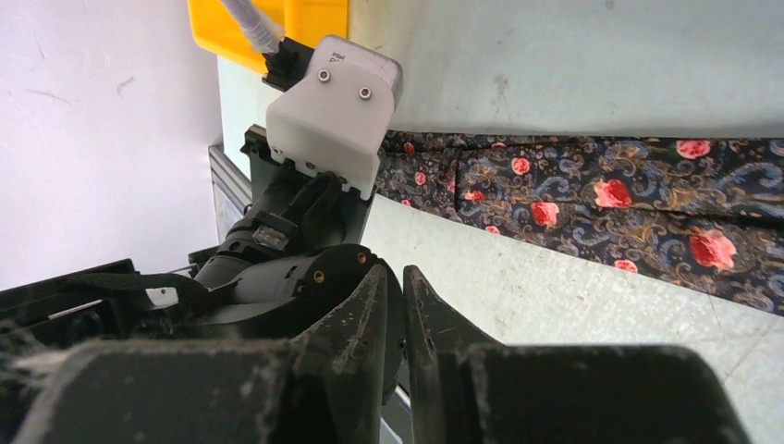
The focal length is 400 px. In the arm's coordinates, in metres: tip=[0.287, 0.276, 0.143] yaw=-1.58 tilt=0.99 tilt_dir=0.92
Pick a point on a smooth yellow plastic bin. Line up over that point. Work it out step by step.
Smooth yellow plastic bin: pixel (312, 18)
Going straight down, the gripper lands at: (566, 203)
Offset right in the image ~ -0.203 m
Offset up in the image ~ 0.110 m
Image right, in the arm's axes = (cos(yaw), sin(yaw)) = (cos(-1.58), sin(-1.58)) = (-0.009, -1.000)
Image up, in the arm's axes = (-sin(yaw), cos(yaw)) = (1.000, -0.009)
Move = offset right * image right + offset up * image up = -0.203 * (-0.009, -1.000) + 0.110 * (1.000, -0.009) = (0.112, 0.202) m
Goal = tip + move = (0.287, 0.276) + (0.112, 0.202) = (0.399, 0.478) m
Length of the move = sqrt(0.112**2 + 0.202**2) = 0.231 m
Already lined up (within 0.02 m)? 0.231 >= 0.02, so no
